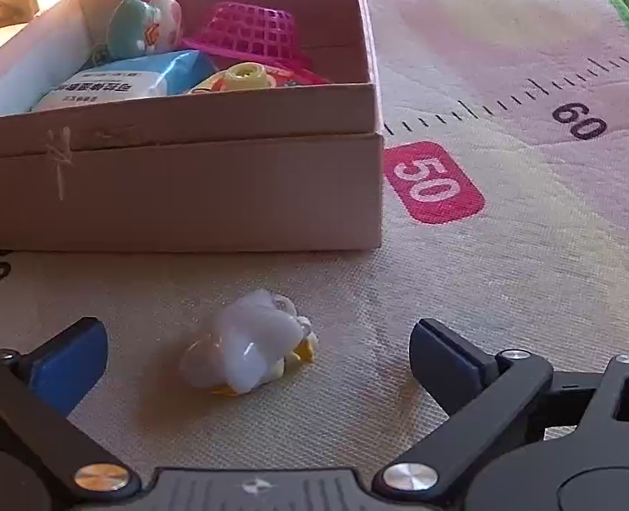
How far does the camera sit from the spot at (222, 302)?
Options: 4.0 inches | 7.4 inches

7.4 inches

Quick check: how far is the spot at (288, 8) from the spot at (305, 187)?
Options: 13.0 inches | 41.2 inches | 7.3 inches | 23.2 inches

7.3 inches

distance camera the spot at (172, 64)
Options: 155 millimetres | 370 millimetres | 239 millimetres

239 millimetres

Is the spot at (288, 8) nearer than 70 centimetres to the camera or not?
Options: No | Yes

Yes

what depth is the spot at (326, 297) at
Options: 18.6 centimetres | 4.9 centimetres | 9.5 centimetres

18.6 centimetres

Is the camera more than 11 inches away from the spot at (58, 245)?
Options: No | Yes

No

